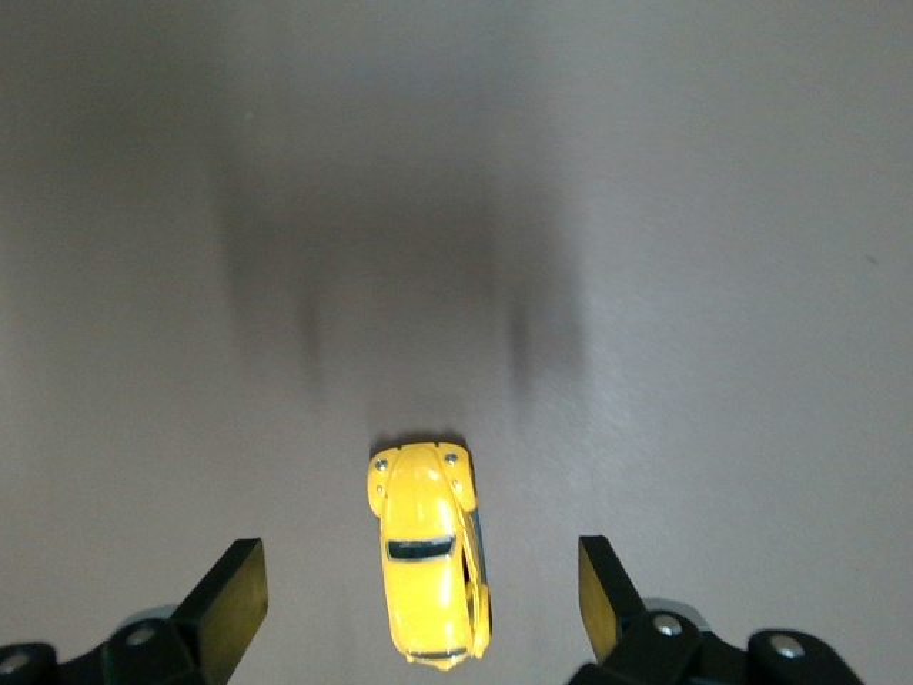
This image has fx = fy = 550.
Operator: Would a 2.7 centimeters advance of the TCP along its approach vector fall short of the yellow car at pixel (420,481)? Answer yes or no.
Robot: Yes.
